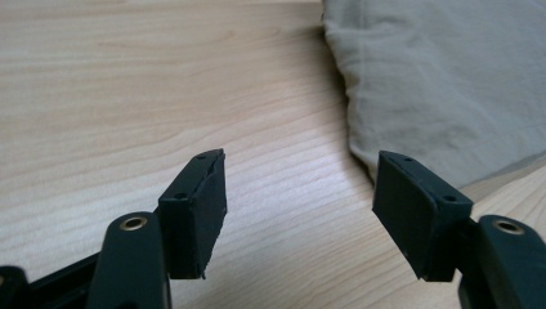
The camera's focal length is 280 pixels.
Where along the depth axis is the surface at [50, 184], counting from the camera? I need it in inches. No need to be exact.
Roughly 5 in.
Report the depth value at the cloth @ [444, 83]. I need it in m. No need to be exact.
Roughly 0.17 m.
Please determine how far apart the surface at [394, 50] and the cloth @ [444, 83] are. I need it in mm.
Roughly 38 mm.
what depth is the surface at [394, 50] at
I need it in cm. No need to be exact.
Roughly 17 cm.
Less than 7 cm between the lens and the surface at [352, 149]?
No.
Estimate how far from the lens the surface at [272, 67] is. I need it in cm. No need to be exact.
Roughly 21 cm.
